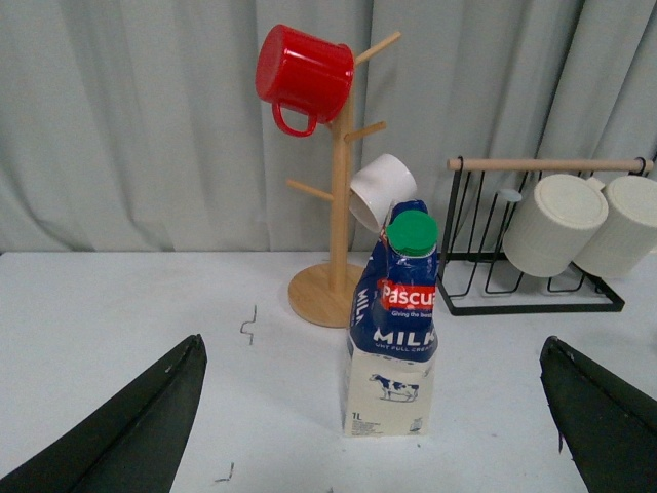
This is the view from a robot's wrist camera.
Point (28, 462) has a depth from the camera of 6.2 cm.
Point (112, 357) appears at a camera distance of 43.5 cm.
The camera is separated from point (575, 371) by 8.6 cm.
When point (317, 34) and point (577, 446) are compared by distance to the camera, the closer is point (577, 446).
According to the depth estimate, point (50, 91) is 45.6 cm from the camera.
